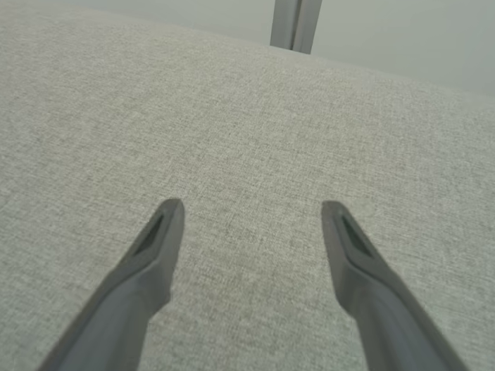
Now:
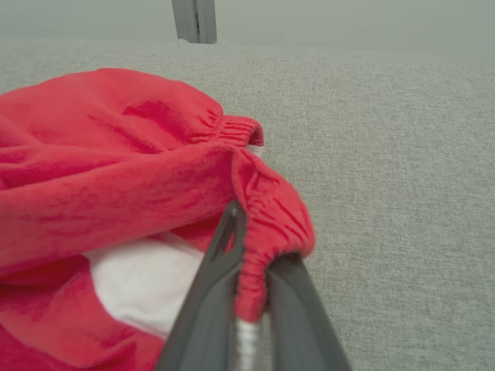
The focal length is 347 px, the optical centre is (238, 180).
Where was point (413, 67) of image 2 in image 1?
out of view
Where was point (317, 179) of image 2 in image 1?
out of view
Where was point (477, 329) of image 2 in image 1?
out of view
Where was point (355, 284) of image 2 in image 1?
out of view
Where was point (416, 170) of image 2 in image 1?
out of view
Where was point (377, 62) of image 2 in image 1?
out of view
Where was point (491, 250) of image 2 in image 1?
out of view
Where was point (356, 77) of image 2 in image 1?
out of view
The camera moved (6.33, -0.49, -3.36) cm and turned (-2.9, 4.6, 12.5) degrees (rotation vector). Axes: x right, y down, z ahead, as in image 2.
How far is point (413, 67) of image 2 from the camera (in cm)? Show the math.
In image 1: out of view, so can't triangulate
Estimated depth ≈ 30.4 cm
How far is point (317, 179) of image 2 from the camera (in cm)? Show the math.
In image 1: out of view, so can't triangulate
Estimated depth ≈ 20.2 cm
